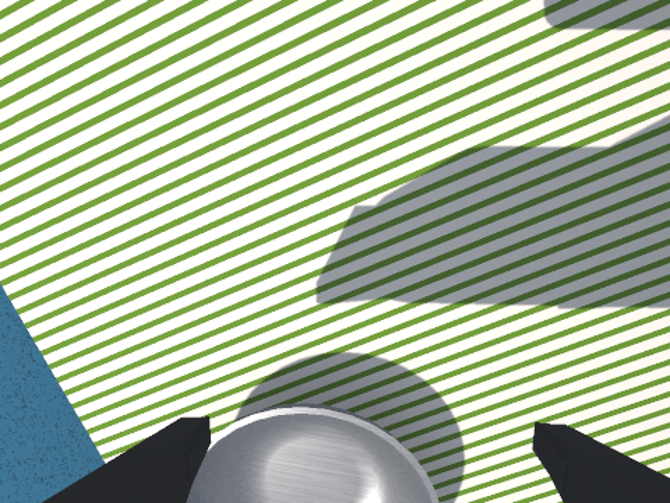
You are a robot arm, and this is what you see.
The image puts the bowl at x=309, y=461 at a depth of 220 millimetres.
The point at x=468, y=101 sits 187 millimetres from the camera.
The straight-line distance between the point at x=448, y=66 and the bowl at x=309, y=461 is 202 millimetres.
